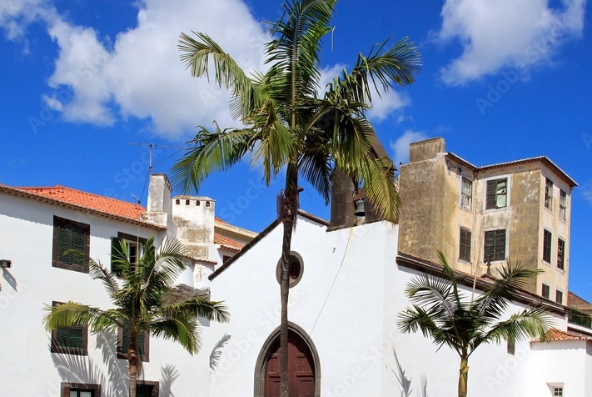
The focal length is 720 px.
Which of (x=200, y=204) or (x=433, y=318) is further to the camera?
(x=200, y=204)

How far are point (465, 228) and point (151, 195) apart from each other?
1686cm

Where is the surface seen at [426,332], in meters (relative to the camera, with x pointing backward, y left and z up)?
(-16.86, -3.10, -3.17)

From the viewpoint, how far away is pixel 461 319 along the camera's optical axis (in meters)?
15.6

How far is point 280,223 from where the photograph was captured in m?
21.2

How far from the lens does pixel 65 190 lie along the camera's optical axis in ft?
89.4

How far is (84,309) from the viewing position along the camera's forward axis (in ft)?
68.0

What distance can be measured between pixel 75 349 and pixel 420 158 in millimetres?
19906

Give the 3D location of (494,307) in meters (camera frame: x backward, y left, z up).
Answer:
(-15.75, -4.39, -2.40)

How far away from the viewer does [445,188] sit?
115ft

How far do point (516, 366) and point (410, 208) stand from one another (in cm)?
1354

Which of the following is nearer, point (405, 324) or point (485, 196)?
point (405, 324)

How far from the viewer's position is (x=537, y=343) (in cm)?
2382

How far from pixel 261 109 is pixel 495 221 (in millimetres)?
26931

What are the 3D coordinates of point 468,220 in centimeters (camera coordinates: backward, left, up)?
(-3664, -884, -113)

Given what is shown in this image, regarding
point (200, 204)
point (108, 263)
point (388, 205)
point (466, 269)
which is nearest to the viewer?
point (388, 205)

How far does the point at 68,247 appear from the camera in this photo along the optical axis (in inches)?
920

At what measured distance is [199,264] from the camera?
2811 cm

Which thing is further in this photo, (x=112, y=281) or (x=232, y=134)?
(x=112, y=281)

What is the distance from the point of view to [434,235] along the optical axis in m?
34.2

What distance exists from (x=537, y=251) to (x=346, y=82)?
2562cm

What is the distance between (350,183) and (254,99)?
23.1 feet

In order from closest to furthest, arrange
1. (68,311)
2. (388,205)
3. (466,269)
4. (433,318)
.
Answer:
(388,205) < (433,318) < (68,311) < (466,269)
